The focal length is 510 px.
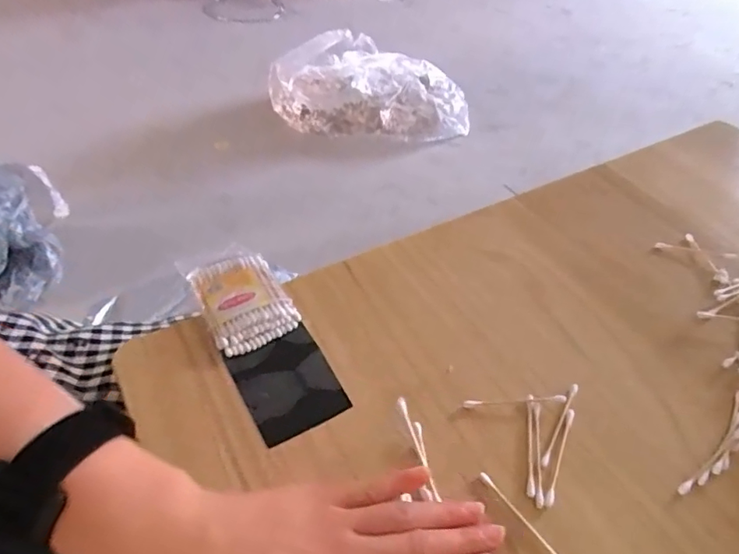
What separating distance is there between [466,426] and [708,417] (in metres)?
0.17

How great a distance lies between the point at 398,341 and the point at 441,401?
6.3cm

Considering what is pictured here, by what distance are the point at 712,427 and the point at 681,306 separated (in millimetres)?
119

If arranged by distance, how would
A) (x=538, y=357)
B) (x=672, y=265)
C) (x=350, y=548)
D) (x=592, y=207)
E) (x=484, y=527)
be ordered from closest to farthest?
(x=350, y=548) → (x=484, y=527) → (x=538, y=357) → (x=672, y=265) → (x=592, y=207)

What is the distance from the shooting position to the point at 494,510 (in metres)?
0.30

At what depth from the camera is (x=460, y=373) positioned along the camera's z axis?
37.3 centimetres

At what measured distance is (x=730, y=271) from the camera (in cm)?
44.1

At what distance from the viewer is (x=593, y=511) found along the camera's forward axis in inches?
11.72

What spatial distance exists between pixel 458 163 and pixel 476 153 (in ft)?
0.23

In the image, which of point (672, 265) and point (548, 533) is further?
point (672, 265)

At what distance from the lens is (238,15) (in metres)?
2.36

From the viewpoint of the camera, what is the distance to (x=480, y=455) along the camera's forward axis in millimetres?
323

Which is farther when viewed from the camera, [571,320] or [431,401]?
[571,320]

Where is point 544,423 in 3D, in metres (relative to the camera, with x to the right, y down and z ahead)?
(0.117, 0.098, 0.332)

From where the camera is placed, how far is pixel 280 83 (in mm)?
1566

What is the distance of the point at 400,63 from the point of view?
1588 millimetres

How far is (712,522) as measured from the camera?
0.29 meters

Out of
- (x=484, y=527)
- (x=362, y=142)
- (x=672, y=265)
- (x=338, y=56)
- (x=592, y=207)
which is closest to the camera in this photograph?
(x=484, y=527)

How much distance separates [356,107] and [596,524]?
1.46 m

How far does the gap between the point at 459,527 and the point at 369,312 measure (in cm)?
18.4

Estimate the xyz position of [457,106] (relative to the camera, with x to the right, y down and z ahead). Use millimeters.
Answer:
(281, -539, 1594)

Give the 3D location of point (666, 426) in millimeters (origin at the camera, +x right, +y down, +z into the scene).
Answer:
(206, 104, 337)

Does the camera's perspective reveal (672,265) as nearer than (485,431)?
No
